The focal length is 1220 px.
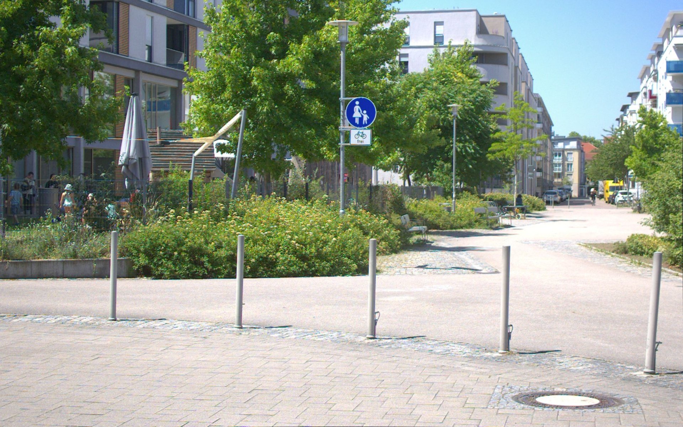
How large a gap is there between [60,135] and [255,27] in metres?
9.61

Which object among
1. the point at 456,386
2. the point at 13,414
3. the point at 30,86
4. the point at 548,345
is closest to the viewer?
the point at 13,414

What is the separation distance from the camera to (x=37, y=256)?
1884 cm

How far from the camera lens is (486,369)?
33.7 feet

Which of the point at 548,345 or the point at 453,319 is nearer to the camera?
the point at 548,345

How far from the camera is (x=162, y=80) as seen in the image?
197 ft

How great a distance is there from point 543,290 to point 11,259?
7.95 metres

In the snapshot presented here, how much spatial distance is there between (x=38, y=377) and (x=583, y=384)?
430 centimetres

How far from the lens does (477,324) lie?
13.2 metres

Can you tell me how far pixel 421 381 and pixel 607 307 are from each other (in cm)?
621

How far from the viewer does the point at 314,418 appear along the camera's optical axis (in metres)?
8.04

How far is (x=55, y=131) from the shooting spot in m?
21.3

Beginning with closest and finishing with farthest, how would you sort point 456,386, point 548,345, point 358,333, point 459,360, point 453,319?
point 456,386, point 459,360, point 548,345, point 358,333, point 453,319

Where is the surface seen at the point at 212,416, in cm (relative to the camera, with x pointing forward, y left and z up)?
(817, 85, -138)

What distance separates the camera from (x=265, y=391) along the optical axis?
29.7 feet

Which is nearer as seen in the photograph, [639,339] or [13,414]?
[13,414]

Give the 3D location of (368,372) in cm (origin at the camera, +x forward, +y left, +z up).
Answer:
(1000, -24, -133)

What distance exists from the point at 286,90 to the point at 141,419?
888 inches

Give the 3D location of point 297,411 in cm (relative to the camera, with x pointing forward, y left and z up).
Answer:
(825, 28, -136)

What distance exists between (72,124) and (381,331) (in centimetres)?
1248

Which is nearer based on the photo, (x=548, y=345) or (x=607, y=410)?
(x=607, y=410)

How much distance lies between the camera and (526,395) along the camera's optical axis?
8.98 metres

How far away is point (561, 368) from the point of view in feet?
33.8
